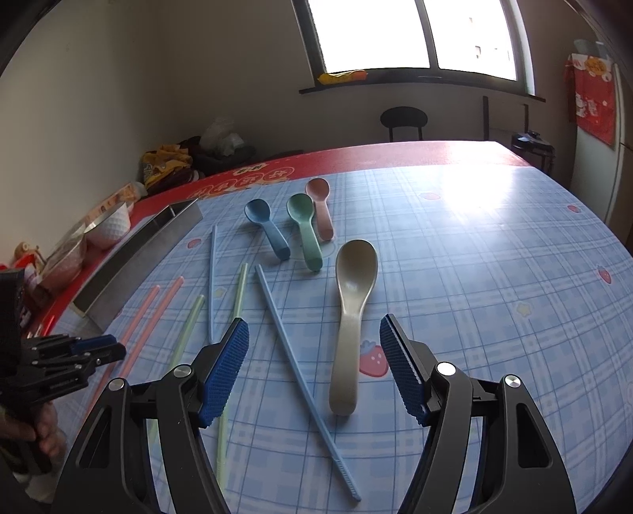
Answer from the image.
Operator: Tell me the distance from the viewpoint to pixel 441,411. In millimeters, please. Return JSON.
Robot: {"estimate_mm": 54}
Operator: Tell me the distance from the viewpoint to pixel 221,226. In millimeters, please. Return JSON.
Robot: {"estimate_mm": 362}
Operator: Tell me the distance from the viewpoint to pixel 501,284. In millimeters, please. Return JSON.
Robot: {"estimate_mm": 165}
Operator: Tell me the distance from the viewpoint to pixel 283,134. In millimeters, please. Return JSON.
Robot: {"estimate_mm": 1202}
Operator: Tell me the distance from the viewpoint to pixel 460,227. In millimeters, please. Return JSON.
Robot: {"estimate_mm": 236}
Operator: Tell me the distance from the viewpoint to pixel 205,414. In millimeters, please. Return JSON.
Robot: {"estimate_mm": 61}
